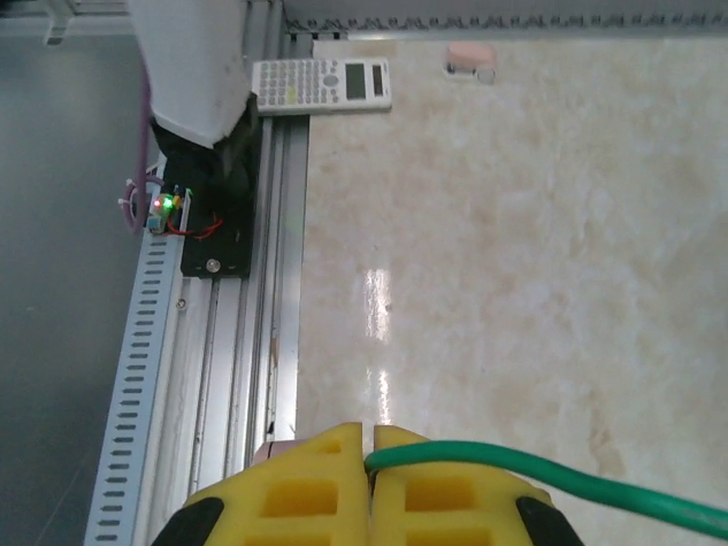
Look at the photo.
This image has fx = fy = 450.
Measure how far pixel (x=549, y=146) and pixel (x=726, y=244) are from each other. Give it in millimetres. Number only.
212

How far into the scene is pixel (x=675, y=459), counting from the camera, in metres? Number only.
0.393

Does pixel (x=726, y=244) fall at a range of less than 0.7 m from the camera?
Yes

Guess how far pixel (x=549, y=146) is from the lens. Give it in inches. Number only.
20.8

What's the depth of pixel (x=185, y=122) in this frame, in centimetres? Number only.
33.9

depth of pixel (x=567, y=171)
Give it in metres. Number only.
0.513

